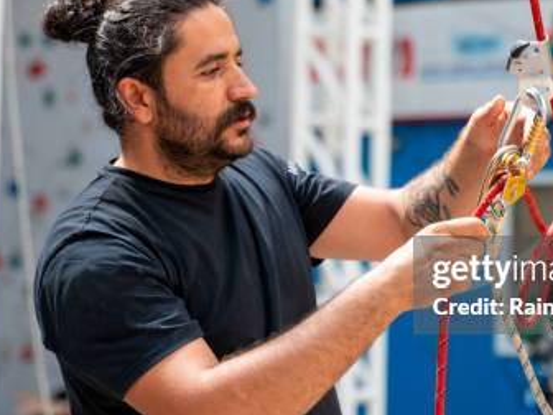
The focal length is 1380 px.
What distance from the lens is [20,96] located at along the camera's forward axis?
896 cm

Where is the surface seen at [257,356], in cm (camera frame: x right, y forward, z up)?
(-3, 188, -20)

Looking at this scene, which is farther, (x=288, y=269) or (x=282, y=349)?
(x=288, y=269)

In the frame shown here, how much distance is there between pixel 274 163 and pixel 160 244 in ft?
1.50

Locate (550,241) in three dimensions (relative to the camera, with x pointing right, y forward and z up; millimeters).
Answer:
(418, 2097, -52)

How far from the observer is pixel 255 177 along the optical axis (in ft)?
7.88

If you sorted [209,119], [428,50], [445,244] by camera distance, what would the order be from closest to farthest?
[445,244] < [209,119] < [428,50]

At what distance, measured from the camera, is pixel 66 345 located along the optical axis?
2011mm

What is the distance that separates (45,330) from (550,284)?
0.78m

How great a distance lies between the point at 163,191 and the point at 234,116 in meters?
0.16

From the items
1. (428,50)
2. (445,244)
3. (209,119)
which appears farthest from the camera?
(428,50)

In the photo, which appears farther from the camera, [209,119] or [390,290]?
[209,119]

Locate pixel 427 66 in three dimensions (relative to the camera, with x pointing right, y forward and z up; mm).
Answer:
(922, 8416, 862)

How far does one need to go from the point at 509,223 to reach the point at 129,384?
6.40m

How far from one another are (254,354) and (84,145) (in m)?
6.95

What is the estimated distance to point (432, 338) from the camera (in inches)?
324

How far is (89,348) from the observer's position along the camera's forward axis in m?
1.97

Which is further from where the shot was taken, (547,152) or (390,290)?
(547,152)

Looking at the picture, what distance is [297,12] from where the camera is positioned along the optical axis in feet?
20.5

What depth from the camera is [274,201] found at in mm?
2365

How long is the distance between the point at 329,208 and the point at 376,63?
4.09 meters

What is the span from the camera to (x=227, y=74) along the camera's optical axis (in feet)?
7.16

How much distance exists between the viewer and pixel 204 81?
7.11ft
